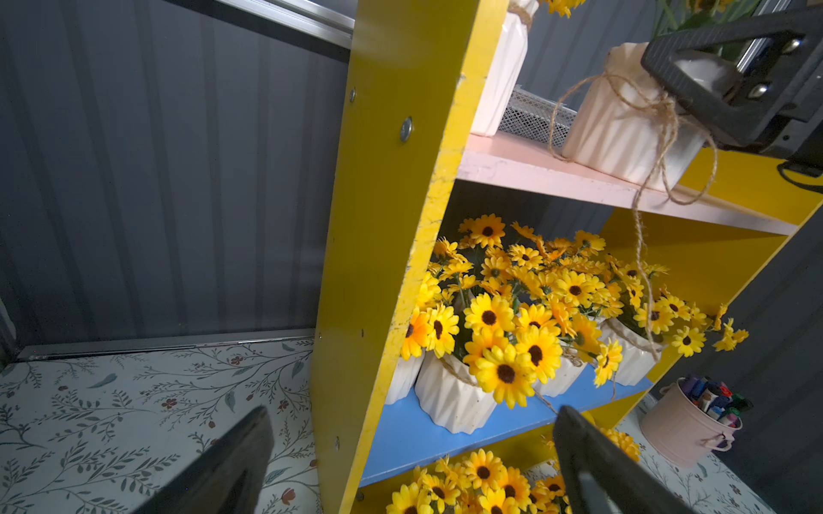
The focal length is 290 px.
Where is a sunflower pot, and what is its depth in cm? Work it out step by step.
Position in the image: (455, 402)
Opposite edges: (423, 363), (479, 427)
Span in the image = sqrt((479 - 423)**2 + (427 - 363)**2) = 85 px
Actual span ~ 8.4 cm
Depth = focal length * actual span / span in the image = 290 * 8.4 / 85 = 28.7 cm
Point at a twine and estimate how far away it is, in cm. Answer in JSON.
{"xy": [661, 106], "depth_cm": 19.0}
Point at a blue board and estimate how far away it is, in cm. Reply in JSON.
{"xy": [409, 443], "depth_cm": 28.3}
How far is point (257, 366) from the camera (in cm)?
46.4
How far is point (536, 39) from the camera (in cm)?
45.2
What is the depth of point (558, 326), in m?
0.245
